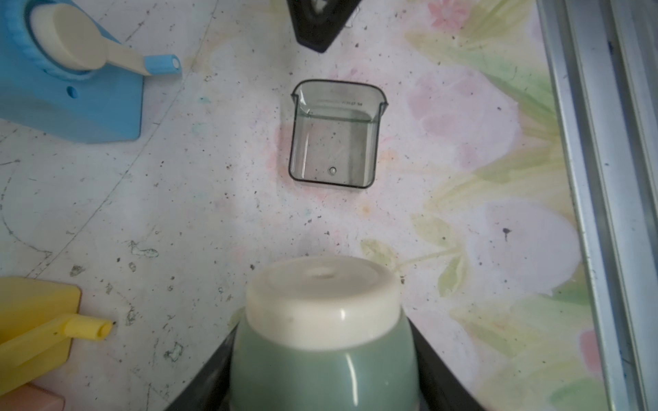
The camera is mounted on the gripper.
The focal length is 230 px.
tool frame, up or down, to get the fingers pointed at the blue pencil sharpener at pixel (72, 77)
You'd move up.

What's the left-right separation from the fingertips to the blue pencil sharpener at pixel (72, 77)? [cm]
Roughly 13.0 cm to the left.

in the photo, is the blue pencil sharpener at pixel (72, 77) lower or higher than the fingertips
In the photo, the blue pencil sharpener at pixel (72, 77) appears higher than the fingertips.

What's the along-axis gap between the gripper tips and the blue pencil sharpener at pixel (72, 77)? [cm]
The blue pencil sharpener at pixel (72, 77): 6.9 cm.

